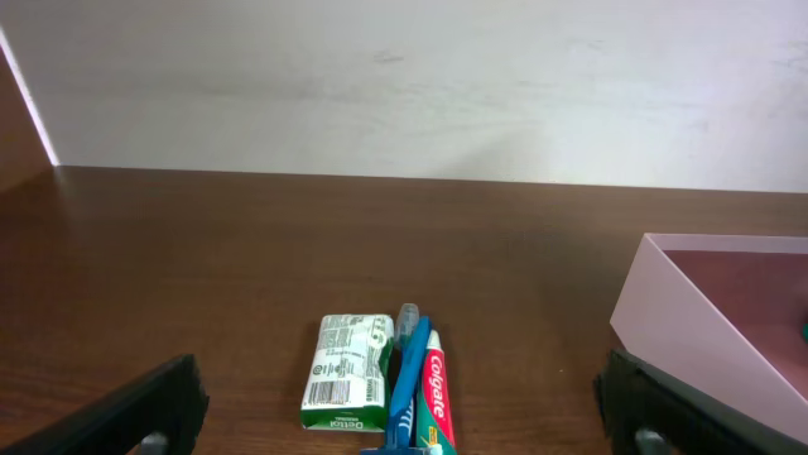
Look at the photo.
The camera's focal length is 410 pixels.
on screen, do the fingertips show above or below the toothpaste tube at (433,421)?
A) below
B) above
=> B
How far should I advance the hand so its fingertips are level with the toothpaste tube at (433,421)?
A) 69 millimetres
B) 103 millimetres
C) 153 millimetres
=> B
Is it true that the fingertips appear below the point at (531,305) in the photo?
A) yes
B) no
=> A
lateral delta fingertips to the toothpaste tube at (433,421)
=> Right by 17 millimetres
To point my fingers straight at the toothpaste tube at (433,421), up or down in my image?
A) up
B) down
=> B
